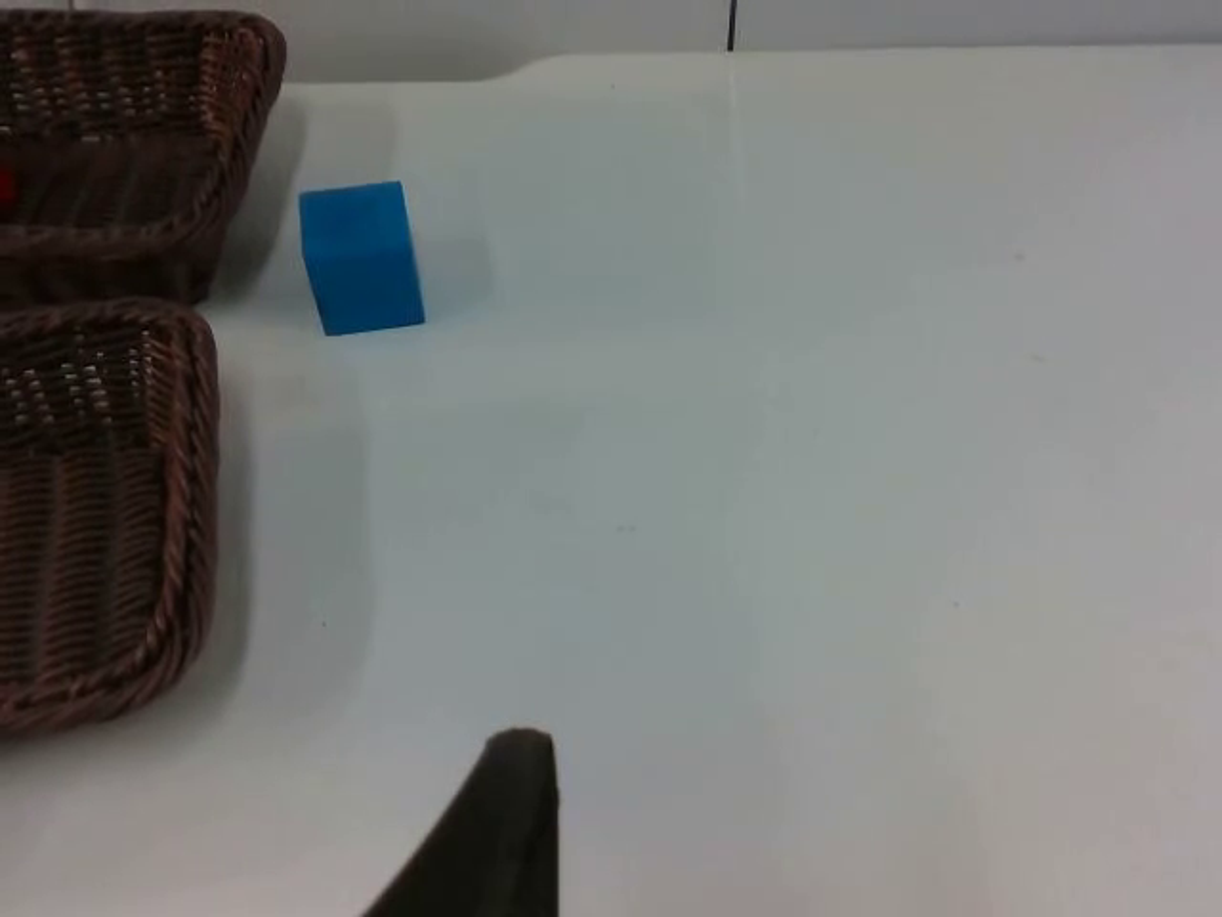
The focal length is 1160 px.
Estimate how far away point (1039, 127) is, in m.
0.666
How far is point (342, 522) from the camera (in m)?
0.491
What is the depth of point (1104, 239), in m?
0.601
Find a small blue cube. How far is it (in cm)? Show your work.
Location: (358, 256)
Opposite edges: (348, 187), (370, 329)
Size in pixels = sqrt((370 - 348)^2 + (329 - 187)^2) = 144 px
Actual size ≈ 6.7 cm
Distance from the camera = focal length * actual size / size in pixels = 1160 * 6.7 / 144 = 54.0 cm
